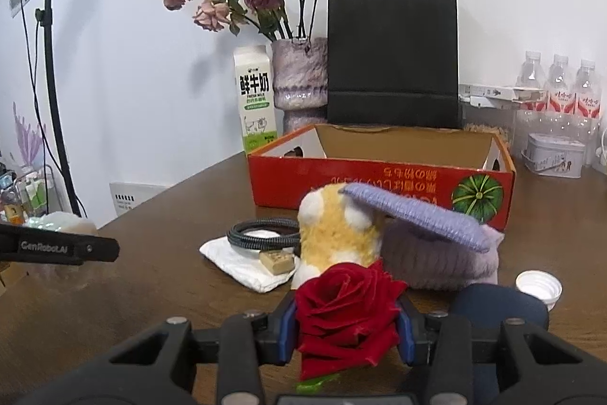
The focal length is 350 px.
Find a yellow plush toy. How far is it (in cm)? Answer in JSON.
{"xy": [338, 228], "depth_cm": 22.9}
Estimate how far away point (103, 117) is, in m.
1.072
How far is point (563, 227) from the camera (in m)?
0.388
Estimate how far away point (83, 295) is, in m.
0.285
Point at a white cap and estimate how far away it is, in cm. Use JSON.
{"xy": [539, 284], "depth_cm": 26.0}
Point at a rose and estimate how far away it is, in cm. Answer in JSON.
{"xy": [346, 308], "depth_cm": 12.1}
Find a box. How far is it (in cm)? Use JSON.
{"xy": [452, 168], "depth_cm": 37.4}
